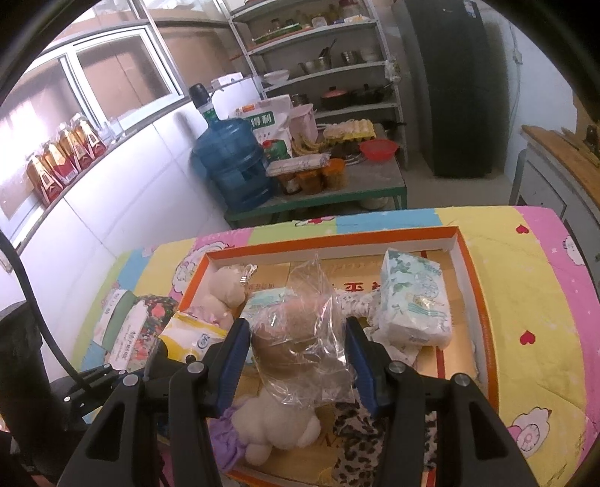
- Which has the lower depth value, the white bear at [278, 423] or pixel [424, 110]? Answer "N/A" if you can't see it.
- The white bear at [278, 423]
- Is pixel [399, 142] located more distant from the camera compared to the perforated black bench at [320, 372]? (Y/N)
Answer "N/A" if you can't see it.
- N/A
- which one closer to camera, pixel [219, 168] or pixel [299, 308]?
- Pixel [299, 308]
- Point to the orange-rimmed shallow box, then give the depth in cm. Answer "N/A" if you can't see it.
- [466, 259], 16.4 cm
